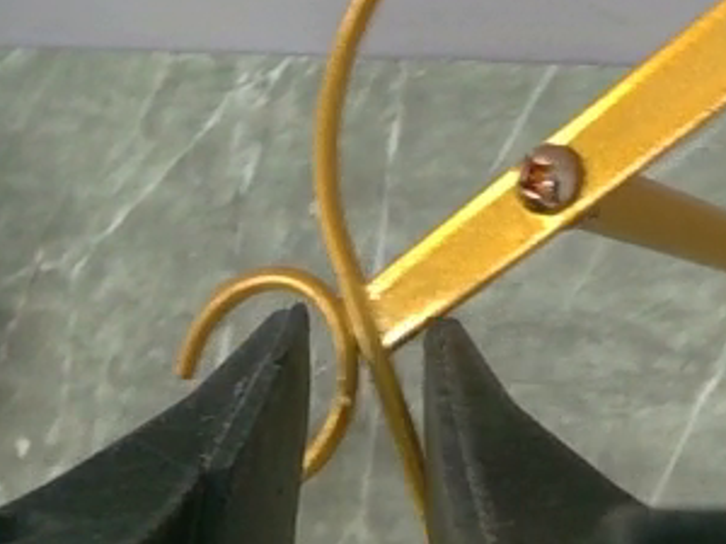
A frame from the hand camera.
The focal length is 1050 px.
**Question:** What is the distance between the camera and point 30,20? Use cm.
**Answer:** approximately 72.6 centimetres

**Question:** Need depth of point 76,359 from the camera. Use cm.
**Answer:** approximately 67.2 centimetres

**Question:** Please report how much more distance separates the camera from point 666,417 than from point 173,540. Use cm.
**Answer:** approximately 38.6 centimetres

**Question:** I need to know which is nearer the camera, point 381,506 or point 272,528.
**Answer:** point 272,528

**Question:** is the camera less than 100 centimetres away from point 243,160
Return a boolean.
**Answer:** true

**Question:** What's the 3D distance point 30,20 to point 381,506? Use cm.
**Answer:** approximately 42.5 centimetres

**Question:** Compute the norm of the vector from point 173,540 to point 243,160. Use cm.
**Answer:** approximately 57.2 centimetres

